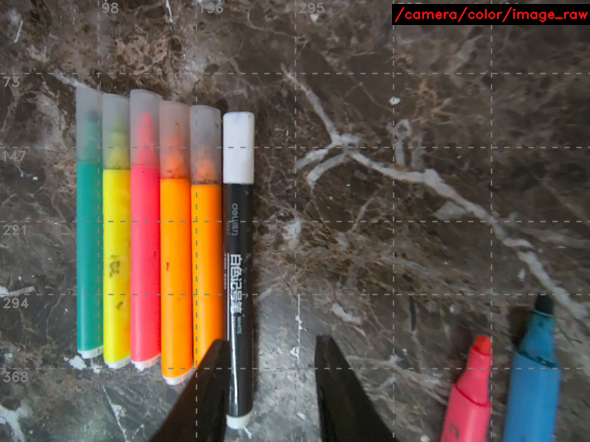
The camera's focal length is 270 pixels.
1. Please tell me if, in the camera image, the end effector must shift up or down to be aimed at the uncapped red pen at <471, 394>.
down
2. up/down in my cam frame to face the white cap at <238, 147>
up
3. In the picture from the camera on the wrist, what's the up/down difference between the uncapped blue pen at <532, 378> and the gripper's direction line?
27mm down
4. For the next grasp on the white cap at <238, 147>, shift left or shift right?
left
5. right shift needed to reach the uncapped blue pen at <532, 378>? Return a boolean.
true
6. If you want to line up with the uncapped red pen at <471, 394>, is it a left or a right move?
right
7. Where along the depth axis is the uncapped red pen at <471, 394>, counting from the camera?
roughly 119mm
